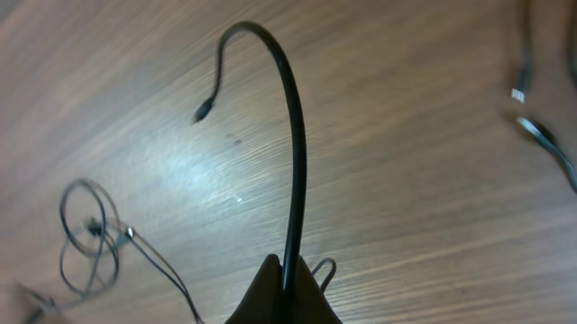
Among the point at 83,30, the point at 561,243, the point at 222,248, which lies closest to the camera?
the point at 561,243

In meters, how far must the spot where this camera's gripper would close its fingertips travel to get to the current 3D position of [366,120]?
0.204

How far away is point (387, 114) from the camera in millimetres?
263

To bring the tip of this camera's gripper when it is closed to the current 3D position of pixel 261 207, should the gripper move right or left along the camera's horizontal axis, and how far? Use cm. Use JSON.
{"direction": "left", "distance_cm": 2.6}

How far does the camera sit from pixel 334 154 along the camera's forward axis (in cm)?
28.4

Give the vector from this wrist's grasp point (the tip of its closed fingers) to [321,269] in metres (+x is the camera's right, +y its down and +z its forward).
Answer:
(0.037, 0.078, 0.208)

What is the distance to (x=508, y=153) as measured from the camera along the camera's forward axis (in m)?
0.235

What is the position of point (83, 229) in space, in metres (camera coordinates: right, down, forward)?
(-0.297, 0.101, 0.426)

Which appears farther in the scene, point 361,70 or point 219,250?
point 219,250

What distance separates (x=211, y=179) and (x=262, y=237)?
0.290 feet

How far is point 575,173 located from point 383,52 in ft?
0.574

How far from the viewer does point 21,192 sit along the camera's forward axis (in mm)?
468

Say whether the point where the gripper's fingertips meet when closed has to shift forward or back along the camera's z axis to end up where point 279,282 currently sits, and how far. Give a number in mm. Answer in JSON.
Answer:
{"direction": "back", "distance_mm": 18}

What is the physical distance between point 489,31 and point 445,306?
0.239 metres

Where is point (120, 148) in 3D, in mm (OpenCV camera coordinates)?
(-217, -16, 382)

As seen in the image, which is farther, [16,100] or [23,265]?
[23,265]

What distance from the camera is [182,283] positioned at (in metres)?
0.371

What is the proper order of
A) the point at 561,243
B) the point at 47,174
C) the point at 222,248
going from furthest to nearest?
the point at 47,174 → the point at 222,248 → the point at 561,243

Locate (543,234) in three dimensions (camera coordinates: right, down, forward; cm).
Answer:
(20.7, 5.9, 23.3)

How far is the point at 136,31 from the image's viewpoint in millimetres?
352

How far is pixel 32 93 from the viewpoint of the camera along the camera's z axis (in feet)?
1.415

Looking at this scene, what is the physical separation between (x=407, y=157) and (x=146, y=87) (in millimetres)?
308

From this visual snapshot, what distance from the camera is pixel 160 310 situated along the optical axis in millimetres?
389

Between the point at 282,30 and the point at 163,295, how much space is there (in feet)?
1.180

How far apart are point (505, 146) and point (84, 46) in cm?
49.0

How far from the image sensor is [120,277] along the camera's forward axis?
410 mm

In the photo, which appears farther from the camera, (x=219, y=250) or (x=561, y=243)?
(x=219, y=250)
